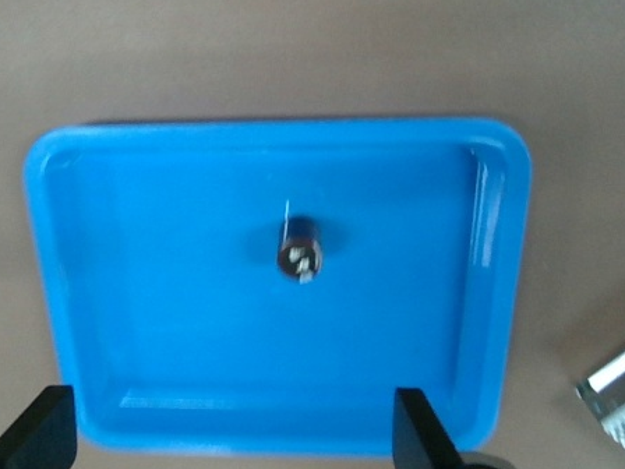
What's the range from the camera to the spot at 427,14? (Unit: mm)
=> about 345 mm
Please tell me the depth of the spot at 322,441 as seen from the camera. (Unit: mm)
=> about 435 mm
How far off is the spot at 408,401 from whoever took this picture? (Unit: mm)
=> about 143 mm
